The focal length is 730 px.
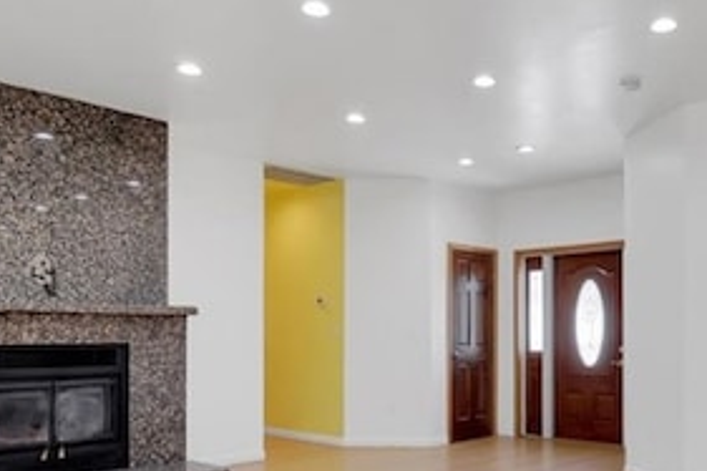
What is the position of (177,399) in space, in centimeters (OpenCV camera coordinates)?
(-135, 132, 604)

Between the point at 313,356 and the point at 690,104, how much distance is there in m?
4.96

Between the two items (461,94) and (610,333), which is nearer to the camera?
(461,94)

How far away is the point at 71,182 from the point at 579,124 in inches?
152

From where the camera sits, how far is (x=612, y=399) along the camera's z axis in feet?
24.1

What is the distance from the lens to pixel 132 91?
5.65 meters

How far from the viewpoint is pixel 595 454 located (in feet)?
22.2

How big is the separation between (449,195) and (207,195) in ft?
8.69

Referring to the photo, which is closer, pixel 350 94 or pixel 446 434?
pixel 350 94

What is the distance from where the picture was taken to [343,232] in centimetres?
815

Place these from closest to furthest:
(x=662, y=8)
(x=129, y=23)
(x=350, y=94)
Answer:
(x=662, y=8), (x=129, y=23), (x=350, y=94)

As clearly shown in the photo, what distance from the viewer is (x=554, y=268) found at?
8089 mm

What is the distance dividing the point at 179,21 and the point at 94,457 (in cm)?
315

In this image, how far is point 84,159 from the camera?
19.7ft

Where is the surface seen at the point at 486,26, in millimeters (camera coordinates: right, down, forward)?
(746, -1115, 4054)

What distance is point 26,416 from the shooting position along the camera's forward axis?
5.34 metres

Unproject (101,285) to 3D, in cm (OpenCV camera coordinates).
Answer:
(-184, 42, 600)

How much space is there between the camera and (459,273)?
8.21m

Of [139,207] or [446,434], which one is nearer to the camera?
[139,207]

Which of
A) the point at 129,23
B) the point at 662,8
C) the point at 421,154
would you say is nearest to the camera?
the point at 662,8

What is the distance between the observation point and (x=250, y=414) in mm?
7062

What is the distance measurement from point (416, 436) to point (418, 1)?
5099 millimetres

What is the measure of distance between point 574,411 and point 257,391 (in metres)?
3.43
